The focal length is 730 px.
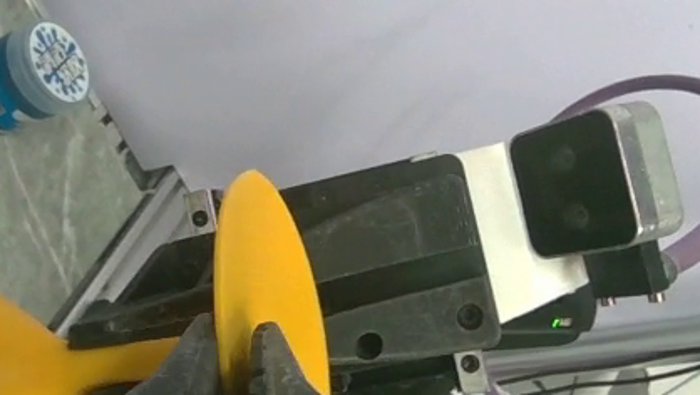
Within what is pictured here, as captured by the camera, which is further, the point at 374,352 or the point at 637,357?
the point at 637,357

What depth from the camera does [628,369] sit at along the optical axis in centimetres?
72.3

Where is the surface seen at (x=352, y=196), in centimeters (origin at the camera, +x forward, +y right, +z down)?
(23.0, 0.0, 0.0)

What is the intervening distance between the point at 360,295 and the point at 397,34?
0.427 m

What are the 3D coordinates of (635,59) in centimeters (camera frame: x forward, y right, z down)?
(58.5, 21.5, -10.4)

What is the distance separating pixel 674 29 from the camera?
0.568 m

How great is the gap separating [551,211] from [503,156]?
23mm

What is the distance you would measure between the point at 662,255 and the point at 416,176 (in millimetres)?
77

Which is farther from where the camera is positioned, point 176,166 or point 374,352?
point 176,166

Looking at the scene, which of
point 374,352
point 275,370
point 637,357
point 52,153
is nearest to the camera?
point 275,370

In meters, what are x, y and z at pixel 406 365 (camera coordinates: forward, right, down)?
(0.236, 0.018, 0.055)

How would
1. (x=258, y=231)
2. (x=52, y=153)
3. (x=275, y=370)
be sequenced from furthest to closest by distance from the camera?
(x=52, y=153) → (x=258, y=231) → (x=275, y=370)

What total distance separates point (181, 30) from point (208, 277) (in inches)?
18.22

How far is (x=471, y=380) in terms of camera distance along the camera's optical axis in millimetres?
234

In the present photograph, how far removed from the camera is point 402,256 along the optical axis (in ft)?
0.715

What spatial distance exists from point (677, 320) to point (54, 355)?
65.7 centimetres

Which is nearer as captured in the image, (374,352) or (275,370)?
(275,370)

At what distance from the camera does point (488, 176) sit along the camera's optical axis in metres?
0.237

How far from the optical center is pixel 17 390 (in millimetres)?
158

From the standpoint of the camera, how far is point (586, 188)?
0.227 m

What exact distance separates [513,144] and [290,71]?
1.393ft

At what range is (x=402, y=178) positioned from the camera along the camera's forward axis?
0.232 meters

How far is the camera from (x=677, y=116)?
604 mm
